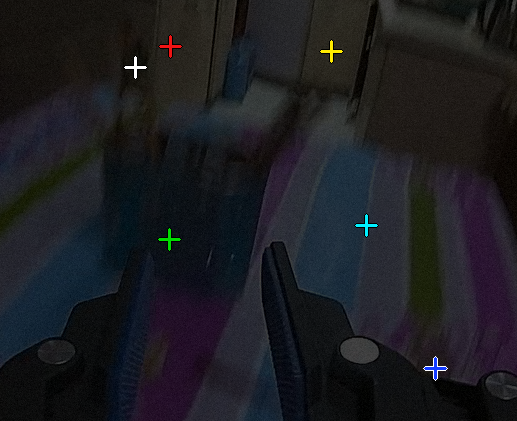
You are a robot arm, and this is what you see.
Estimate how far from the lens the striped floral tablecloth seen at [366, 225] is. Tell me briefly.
Its depth is about 62 centimetres.

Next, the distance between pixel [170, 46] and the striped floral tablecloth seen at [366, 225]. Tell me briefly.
Roughly 147 centimetres.

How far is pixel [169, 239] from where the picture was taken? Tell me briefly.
Estimated at 44 centimetres.

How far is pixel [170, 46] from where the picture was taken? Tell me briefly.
It's about 184 centimetres away.

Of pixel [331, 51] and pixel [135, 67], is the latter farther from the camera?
no

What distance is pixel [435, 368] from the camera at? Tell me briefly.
Depth: 42 centimetres.

